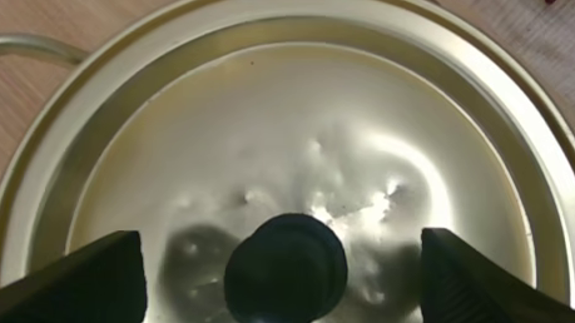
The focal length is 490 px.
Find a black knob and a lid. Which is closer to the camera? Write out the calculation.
Black knob: at (287, 273), depth ≈ 10.5 cm
Lid: at (331, 99), depth ≈ 14.3 cm
Comparison: 10.5 < 14.3
Closer to the camera: black knob
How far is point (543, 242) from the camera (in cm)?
13.3
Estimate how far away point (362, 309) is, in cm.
12.7
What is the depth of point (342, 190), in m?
0.134
